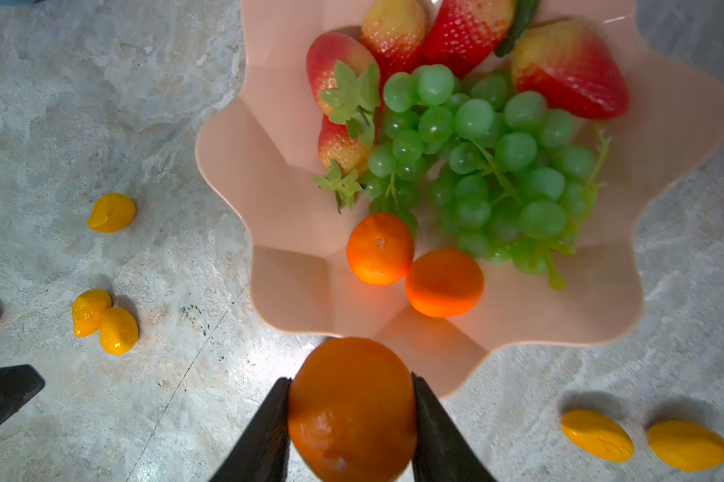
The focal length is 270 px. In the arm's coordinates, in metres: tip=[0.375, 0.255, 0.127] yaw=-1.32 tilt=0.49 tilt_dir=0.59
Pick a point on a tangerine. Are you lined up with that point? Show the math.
Tangerine: pixel (352, 399)
Going straight down, the gripper lands at: (345, 392)
Offset right in the picture ≈ 0.005 m
Offset up in the picture ≈ 0.009 m (measured in the arm's xy plane; from this camera angle, the point appears below the landing spot)
Picture right, in the arm's axes = (cos(yaw), sin(yaw)) = (cos(-1.32), sin(-1.32)) = (0.248, -0.969)
Picture up, in the arm's axes = (-sin(yaw), cos(yaw)) = (0.969, 0.248)
Move = offset right × picture right + offset up × picture up = 0.005 × (0.248, -0.969) + 0.009 × (0.969, 0.248) = (0.010, -0.003) m
Target = tip + move = (0.375, 0.255) + (0.010, -0.003) = (0.385, 0.252) m
Length of the move = √(0.010² + (-0.003)²) = 0.010 m
Lined up (within 0.02 m)? 0.010 < 0.02, so yes
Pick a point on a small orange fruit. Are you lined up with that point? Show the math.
Small orange fruit: pixel (379, 250)
Going straight down, the gripper lands at: (345, 392)
Offset right in the picture ≈ 0.009 m
Offset up in the picture ≈ 0.043 m
Picture right, in the arm's axes = (cos(yaw), sin(yaw)) = (cos(-1.32), sin(-1.32)) = (0.248, -0.969)
Picture up, in the arm's axes = (-sin(yaw), cos(yaw)) = (0.969, 0.248)
Move = offset right × picture right + offset up × picture up = 0.009 × (0.248, -0.969) + 0.043 × (0.969, 0.248) = (0.044, 0.002) m
Target = tip + move = (0.375, 0.255) + (0.044, 0.002) = (0.419, 0.257) m
Length of the move = √(0.044² + 0.002²) = 0.044 m
Lined up (within 0.02 m)? 0.044 ≥ 0.02, so no
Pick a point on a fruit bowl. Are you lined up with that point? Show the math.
Fruit bowl: pixel (256, 144)
Going straight down, the gripper lands at: (345, 392)
Offset right in the picture ≈ -0.071 m
Offset up in the picture ≈ 0.106 m
Picture right, in the arm's axes = (cos(yaw), sin(yaw)) = (cos(-1.32), sin(-1.32)) = (0.248, -0.969)
Picture up, in the arm's axes = (-sin(yaw), cos(yaw)) = (0.969, 0.248)
Move = offset right × picture right + offset up × picture up = -0.071 × (0.248, -0.969) + 0.106 × (0.969, 0.248) = (0.085, 0.095) m
Target = tip + move = (0.375, 0.255) + (0.085, 0.095) = (0.460, 0.350) m
Length of the move = √(0.085² + 0.095²) = 0.127 m
Lined up (within 0.02 m)? 0.127 ≥ 0.02, so no
